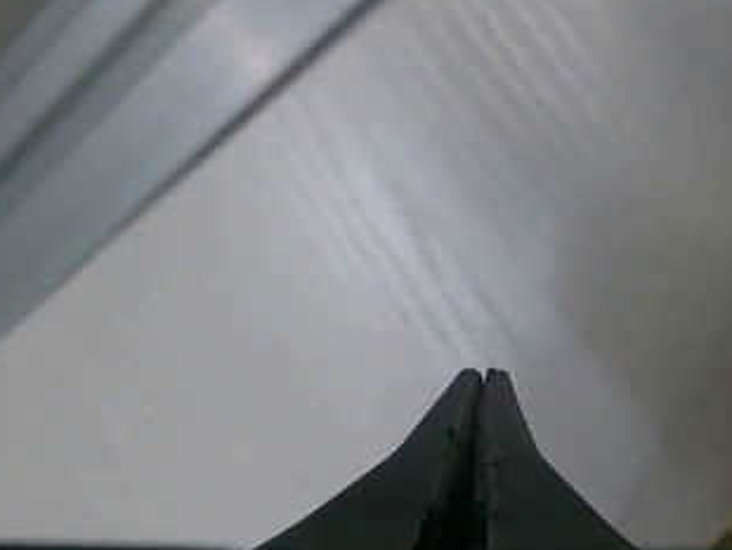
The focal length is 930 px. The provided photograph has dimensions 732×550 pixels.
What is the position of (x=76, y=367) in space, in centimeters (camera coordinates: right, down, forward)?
(-6.3, 2.0, 21.7)

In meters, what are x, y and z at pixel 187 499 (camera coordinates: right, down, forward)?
(-0.039, 0.051, 0.217)

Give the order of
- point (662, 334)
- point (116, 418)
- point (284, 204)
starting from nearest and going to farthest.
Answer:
point (662, 334) → point (284, 204) → point (116, 418)

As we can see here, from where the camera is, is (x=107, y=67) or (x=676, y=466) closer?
(x=676, y=466)

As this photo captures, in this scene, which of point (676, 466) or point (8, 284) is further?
point (8, 284)

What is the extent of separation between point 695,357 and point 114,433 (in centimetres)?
13.0

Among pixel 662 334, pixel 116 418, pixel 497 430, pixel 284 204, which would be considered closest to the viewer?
pixel 497 430

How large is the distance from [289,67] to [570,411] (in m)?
0.085

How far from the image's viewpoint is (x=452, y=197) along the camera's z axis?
0.563ft

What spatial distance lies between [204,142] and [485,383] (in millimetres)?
87

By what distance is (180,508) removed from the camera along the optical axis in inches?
8.61

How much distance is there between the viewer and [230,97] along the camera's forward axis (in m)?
0.187

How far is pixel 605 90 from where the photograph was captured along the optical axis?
6.11 inches

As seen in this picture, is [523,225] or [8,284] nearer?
[523,225]

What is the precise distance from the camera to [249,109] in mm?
186

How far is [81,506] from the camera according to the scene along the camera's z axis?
9.04 inches

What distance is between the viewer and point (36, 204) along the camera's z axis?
8.53 inches

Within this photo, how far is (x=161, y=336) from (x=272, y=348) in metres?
0.026

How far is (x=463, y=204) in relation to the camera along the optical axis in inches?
6.74

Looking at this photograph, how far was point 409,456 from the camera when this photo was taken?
105mm

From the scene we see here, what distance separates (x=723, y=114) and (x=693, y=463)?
0.217 ft

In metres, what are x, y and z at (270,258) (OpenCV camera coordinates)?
(-0.018, -0.003, 0.190)

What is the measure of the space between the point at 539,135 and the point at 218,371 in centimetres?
8.6
